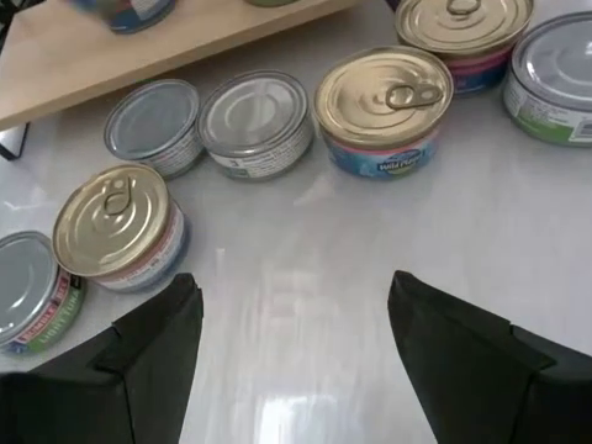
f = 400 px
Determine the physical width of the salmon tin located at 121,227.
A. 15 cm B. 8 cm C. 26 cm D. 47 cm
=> B. 8 cm
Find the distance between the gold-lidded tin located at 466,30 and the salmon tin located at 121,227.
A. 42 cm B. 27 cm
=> B. 27 cm
